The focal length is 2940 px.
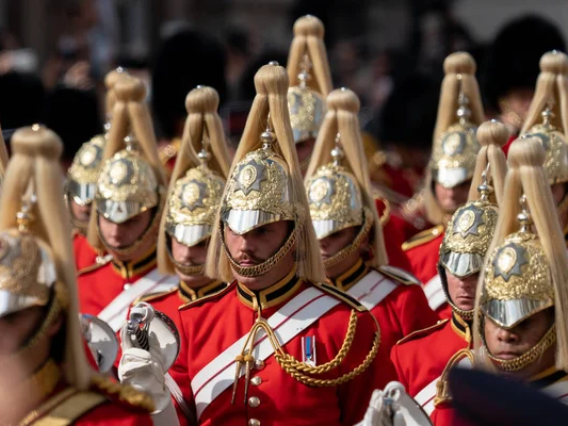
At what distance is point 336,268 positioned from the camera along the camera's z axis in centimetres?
1177

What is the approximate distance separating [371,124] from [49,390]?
19.7 m

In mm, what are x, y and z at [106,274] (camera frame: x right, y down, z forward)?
(-787, 271, 13024)

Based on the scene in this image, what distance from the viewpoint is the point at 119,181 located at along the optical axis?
12.3 metres

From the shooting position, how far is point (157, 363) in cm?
877

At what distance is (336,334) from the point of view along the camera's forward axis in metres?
9.74

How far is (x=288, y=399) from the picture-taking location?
377 inches

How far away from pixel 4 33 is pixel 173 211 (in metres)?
14.2

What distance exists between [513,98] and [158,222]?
272 inches

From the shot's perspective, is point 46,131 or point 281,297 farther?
point 281,297

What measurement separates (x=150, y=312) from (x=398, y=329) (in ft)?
8.46

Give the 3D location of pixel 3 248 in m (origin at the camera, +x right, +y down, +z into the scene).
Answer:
(-0.72, 0.09, 7.58)

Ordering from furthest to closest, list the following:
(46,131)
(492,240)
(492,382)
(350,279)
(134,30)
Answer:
(134,30)
(350,279)
(492,240)
(46,131)
(492,382)

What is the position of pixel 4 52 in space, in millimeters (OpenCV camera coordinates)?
(-2296, -1319, 24206)

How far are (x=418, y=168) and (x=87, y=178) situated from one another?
964 centimetres

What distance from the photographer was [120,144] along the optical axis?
1288 centimetres

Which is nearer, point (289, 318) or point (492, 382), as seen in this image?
point (492, 382)

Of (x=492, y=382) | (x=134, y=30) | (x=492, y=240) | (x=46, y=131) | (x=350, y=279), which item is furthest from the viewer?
(x=134, y=30)

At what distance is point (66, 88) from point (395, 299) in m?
8.41

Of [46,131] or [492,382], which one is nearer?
[492,382]

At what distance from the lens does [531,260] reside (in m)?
8.55

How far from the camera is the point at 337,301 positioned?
992 cm

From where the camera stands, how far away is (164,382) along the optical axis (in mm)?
8782
